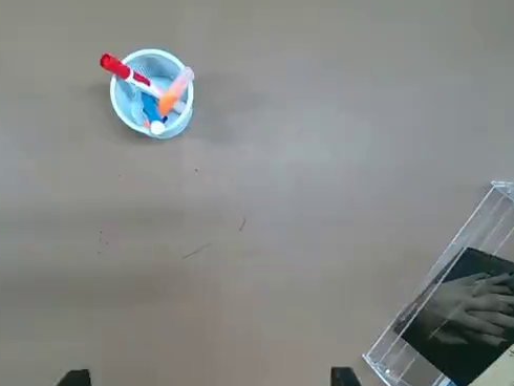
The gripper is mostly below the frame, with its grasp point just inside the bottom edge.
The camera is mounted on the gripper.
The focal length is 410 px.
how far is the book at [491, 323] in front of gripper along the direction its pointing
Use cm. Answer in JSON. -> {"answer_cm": 30.8}
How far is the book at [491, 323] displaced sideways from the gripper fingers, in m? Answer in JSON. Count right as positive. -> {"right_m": 0.304}
